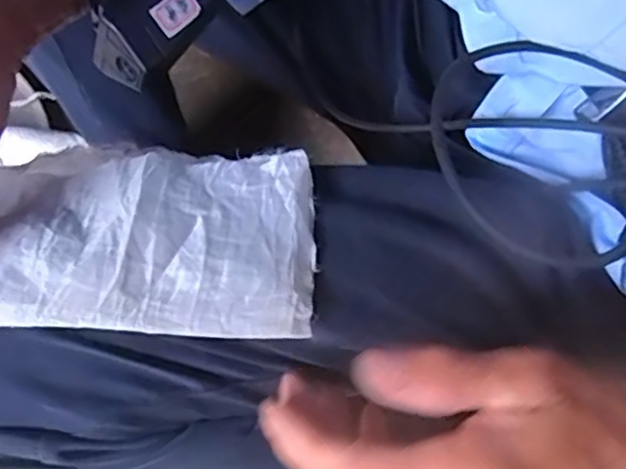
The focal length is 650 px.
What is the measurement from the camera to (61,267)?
251 millimetres

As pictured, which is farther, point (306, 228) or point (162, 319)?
point (306, 228)

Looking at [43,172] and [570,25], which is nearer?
[570,25]

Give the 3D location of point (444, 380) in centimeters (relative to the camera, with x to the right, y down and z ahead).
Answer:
(4.8, 5.3, 23.8)

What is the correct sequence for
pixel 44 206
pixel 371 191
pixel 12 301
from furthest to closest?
pixel 371 191, pixel 44 206, pixel 12 301

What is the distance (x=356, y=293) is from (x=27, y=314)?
0.454 feet

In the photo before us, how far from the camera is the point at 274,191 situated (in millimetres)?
295

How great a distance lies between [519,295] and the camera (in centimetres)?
33.0

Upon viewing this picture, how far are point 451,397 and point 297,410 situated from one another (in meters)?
0.060

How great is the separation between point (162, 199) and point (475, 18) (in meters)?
0.186

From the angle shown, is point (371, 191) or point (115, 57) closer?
point (115, 57)

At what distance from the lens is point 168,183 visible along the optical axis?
284mm

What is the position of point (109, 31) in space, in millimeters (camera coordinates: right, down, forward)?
(-86, -86, 275)

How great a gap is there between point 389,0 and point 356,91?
62 millimetres

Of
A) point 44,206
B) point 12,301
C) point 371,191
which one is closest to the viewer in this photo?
point 12,301

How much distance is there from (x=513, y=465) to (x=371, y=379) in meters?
0.056

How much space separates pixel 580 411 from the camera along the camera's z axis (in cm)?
23.7

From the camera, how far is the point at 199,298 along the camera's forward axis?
10.30 inches

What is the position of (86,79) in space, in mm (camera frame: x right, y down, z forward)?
(-171, -117, 488)

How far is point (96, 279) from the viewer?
25.2cm

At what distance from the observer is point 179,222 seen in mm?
276

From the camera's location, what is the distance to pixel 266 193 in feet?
0.965

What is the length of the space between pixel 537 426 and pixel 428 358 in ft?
0.144
